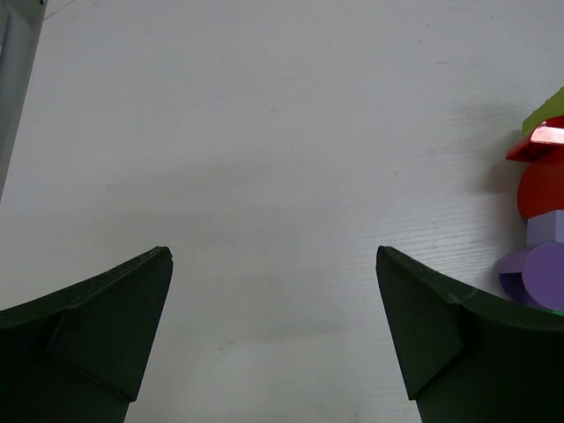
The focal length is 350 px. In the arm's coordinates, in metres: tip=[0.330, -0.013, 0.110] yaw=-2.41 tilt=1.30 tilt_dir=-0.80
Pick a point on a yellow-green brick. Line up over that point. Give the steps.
Yellow-green brick: pixel (545, 110)
Where the gripper would land: (295, 296)
Offset right in the image: about 0.171 m
Offset up in the image: about 0.108 m
Image right, in the arm's axes = (cos(yaw), sin(yaw)) = (cos(-2.41), sin(-2.41)) = (-0.744, -0.668)
Image up, in the arm's axes = (-sin(yaw), cos(yaw)) = (0.668, -0.744)
Move = offset right * image right + offset up * image up = 0.171 * (-0.744, -0.668) + 0.108 * (0.668, -0.744) = (-0.055, -0.195) m
Goal = tip + move = (0.330, -0.013) + (-0.055, -0.195) = (0.275, -0.208) m
Length of the move = sqrt((-0.055)^2 + (-0.195)^2) = 0.203 m
Lined up to begin with (within 0.02 m)? 0.203 >= 0.02, so no
